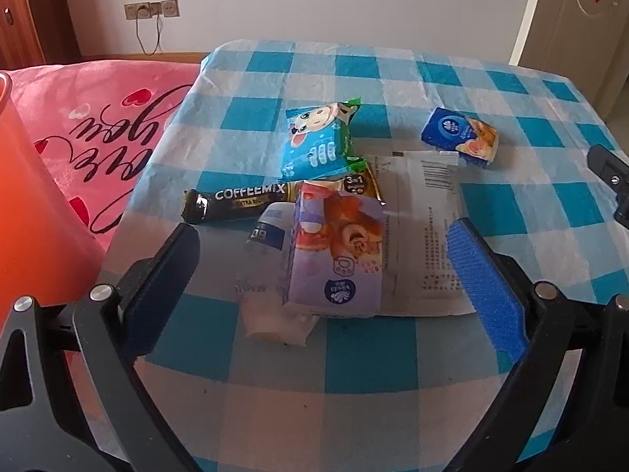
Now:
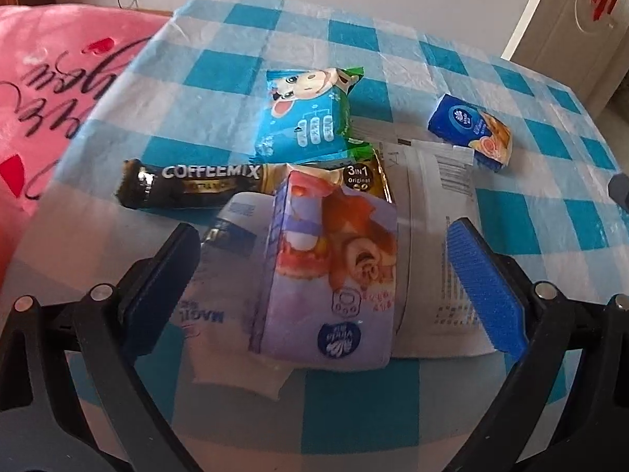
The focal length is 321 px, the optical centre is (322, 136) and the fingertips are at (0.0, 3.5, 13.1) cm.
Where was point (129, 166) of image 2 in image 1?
[188, 195]
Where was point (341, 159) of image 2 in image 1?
[343, 173]
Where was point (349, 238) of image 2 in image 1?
[344, 224]
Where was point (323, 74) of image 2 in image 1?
[328, 109]
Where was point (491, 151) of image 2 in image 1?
[476, 151]
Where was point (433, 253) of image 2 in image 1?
[417, 235]
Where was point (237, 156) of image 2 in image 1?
[269, 179]
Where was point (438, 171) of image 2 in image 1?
[423, 173]
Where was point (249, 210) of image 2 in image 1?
[278, 213]
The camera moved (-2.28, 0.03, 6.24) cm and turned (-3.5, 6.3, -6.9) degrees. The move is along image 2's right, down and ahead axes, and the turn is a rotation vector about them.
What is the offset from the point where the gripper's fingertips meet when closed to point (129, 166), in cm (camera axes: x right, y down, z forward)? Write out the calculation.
Same point in image 1: (188, 195)
Lens distortion: too large to triangulate
Depth by eye ≈ 15.7 cm
Right of the camera ≈ -10.9 cm
Down from the camera ≈ 1.7 cm
Offset = (right, down, depth) − fingertips = (-10.9, 1.7, 15.7) − (0.0, 3.5, 13.1) = (-10.9, -1.8, 2.6) cm
Between the fingers? no
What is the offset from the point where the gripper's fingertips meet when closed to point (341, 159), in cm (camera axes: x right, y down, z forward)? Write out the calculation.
Same point in image 1: (343, 173)
Lens distortion: small
Corrected for the turn = (343, 173) rotated by (3.5, -6.3, 6.9) degrees = (304, 153)
Disparity in x = 304 − 341 = -37 px
Pixels from centre = 304 − 322 = -18 px
Depth = (focal length × move right − pixels from centre × move ahead) / disparity = (321 × (-2.28) − (-18) × 6.24) / (-37) = (-731.88 − (-112.32)) / (-37) = -619.56 / (-37) = 16.7 cm
Right of the camera = (x − centre x) × depth / focal length = (341 − 322) × 16.7 / 321 = 1.0 cm
Down from the camera = (y − centre y) × depth / focal length = (159 − 136) × 16.7 / 321 = 1.2 cm
Offset = (right, down, depth) − fingertips = (1.0, 1.2, 16.7) − (0.0, 3.5, 13.1) = (1.0, -2.3, 3.6) cm
Between the fingers? no
